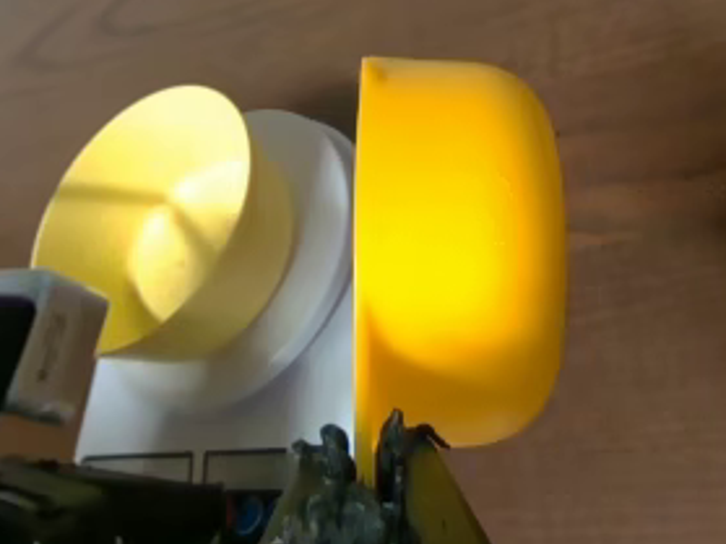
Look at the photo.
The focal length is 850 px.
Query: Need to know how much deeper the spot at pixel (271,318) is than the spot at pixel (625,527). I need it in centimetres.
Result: Roughly 6.2 centimeters.
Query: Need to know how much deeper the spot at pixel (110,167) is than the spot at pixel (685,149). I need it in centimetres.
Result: Roughly 5.9 centimeters.
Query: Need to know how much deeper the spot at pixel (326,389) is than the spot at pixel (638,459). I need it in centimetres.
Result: Roughly 4.8 centimeters.
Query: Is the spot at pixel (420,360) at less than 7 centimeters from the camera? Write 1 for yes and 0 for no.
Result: 0
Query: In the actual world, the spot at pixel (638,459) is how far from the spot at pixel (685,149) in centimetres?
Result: About 11.6 centimeters, straight-line.
